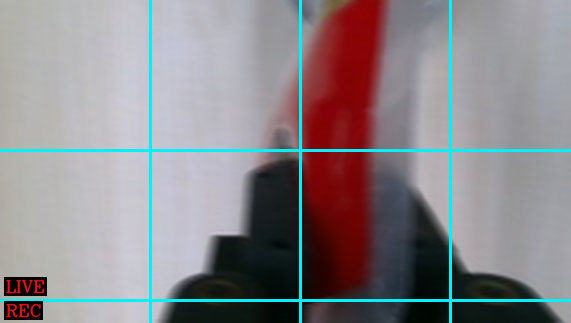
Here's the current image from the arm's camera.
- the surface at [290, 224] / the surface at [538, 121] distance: 28.4 cm
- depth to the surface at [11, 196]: 41.3 cm
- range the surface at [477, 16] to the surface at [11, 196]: 34.7 cm
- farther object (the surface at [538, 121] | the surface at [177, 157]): the surface at [177, 157]
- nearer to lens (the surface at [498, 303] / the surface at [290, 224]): the surface at [498, 303]
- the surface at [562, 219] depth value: 32.9 cm
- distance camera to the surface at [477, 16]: 34.2 cm
